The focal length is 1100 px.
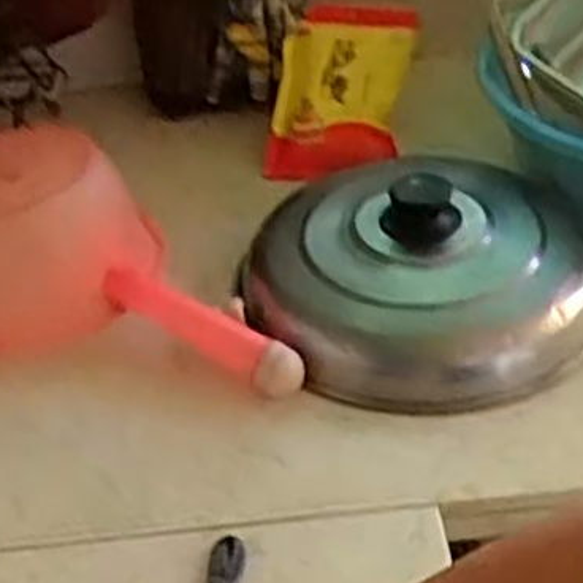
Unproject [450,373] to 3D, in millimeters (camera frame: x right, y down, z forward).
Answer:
(107, 55, 736)

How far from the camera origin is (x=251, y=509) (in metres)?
0.677

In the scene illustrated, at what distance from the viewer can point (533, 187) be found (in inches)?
34.80

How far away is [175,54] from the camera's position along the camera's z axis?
1049mm

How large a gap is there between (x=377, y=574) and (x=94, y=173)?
1.230 ft

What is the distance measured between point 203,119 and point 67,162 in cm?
24.6

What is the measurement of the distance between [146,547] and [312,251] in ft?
0.836

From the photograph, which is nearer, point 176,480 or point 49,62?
point 176,480

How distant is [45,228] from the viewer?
31.36 inches

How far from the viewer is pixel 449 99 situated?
3.900 feet

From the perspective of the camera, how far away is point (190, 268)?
35.13 inches

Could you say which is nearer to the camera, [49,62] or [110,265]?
[110,265]

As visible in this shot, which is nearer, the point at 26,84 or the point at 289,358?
the point at 289,358

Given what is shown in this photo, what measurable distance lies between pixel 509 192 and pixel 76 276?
33.4cm

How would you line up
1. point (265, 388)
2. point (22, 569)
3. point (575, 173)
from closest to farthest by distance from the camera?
point (22, 569), point (265, 388), point (575, 173)

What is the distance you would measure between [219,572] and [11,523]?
0.141 metres

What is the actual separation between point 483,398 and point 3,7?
54.3 centimetres

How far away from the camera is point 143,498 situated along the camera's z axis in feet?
2.234

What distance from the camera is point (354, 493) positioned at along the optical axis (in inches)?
26.53

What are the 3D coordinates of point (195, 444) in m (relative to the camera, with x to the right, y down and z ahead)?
(-0.062, 0.100, 0.712)

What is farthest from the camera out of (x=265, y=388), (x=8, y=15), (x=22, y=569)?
(x=8, y=15)

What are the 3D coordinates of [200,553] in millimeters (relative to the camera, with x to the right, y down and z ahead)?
(-55, 159, 660)

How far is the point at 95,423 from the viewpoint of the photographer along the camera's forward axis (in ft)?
2.369
